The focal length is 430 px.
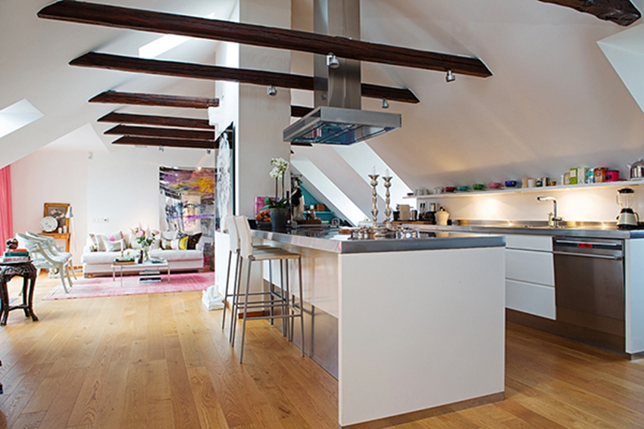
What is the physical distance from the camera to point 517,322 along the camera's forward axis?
438cm

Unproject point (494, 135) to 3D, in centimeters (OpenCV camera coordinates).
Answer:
(198, -91, 496)

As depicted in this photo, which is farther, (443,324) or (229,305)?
(229,305)

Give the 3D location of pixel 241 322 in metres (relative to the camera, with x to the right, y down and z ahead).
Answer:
(-0.85, 1.14, 4.54)

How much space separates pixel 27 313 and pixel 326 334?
3627 mm

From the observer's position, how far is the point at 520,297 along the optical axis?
166 inches

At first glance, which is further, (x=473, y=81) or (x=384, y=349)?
(x=473, y=81)

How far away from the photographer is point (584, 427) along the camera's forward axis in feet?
7.23

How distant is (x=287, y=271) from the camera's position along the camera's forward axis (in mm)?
3787

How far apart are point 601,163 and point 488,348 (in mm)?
2783

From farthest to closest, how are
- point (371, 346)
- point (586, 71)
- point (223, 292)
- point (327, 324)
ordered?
point (223, 292), point (586, 71), point (327, 324), point (371, 346)

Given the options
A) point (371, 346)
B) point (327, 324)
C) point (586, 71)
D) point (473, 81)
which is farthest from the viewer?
point (473, 81)

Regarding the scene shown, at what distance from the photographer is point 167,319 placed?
4.69 meters

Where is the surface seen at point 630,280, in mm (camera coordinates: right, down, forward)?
(2358, 504, 3295)

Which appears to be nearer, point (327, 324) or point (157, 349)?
point (327, 324)

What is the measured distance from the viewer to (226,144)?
5.30 m

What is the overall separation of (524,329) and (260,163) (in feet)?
10.6

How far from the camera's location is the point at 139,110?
26.5 feet

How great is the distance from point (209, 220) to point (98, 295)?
3993mm

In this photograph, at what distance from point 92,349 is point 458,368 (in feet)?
9.77

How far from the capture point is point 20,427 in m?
2.25

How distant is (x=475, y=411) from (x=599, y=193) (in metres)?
3.03

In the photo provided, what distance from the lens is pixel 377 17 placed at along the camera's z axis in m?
4.82
